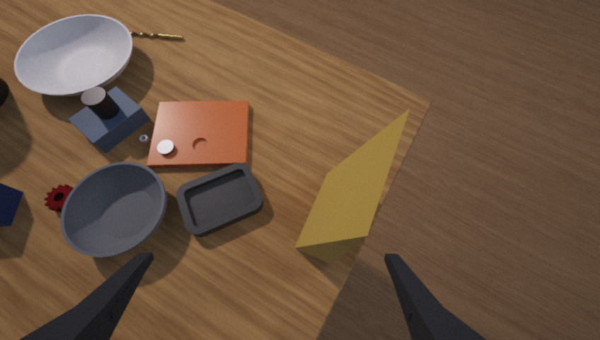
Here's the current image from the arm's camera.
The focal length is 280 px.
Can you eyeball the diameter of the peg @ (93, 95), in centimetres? 2.8
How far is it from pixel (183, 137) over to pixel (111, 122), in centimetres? 9.1
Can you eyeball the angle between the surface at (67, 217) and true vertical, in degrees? 10
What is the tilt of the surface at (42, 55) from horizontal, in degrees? 41
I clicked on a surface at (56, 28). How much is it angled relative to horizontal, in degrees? 57
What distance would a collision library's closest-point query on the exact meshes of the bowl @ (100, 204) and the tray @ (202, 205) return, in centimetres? 1.0
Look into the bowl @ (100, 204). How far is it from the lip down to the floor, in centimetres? 2.8
